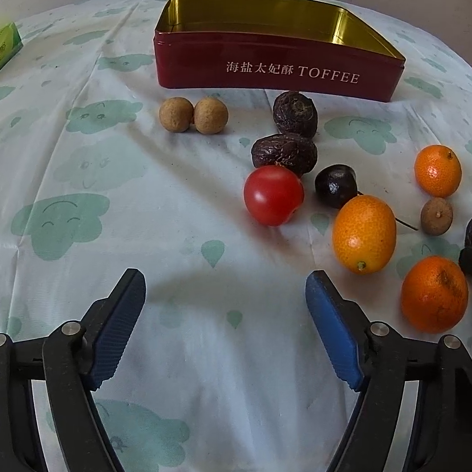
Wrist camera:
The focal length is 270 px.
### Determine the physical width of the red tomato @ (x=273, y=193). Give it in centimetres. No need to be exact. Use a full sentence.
Measured across, the red tomato @ (x=273, y=193) comes to 3 centimetres.

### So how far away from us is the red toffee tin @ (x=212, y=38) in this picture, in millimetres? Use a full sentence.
The camera sees the red toffee tin @ (x=212, y=38) at a depth of 183 millimetres.

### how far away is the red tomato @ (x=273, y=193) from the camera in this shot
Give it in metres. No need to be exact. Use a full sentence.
Looking through the camera, the red tomato @ (x=273, y=193) is about 0.13 metres away.

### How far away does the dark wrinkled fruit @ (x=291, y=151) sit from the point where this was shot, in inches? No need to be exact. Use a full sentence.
Seen from the camera, the dark wrinkled fruit @ (x=291, y=151) lies at a depth of 6 inches.

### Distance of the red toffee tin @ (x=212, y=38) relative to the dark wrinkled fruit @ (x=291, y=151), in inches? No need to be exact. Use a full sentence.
Going straight from the dark wrinkled fruit @ (x=291, y=151) to the red toffee tin @ (x=212, y=38) covers 5 inches.

